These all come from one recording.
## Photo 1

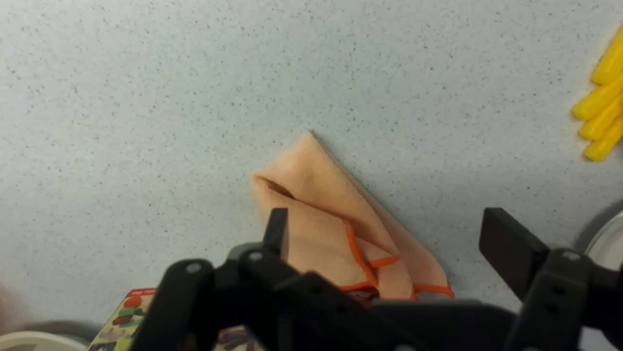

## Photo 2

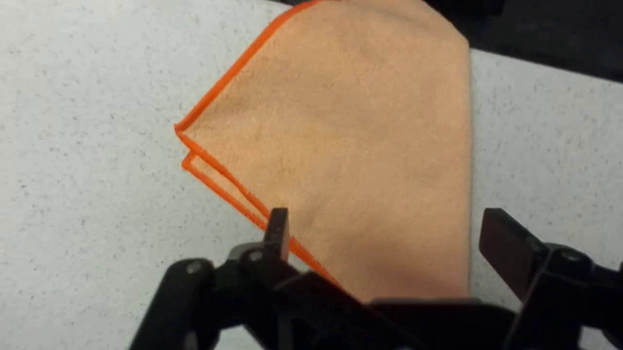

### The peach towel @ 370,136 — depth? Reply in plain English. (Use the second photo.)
Close to 23.9 cm.

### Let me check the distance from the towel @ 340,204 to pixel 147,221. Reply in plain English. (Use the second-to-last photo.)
The distance is about 18.1 cm.

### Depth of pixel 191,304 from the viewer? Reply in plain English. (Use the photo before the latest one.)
Estimated at 9.3 cm.

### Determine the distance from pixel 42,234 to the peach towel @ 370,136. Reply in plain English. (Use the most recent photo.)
My estimate is 24.9 cm.

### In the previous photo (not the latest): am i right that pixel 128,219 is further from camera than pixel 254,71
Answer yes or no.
Yes.

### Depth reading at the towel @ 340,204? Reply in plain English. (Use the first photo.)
The towel @ 340,204 sits about 29.2 cm away.

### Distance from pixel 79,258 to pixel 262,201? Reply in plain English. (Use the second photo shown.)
It comes to 14.6 cm.

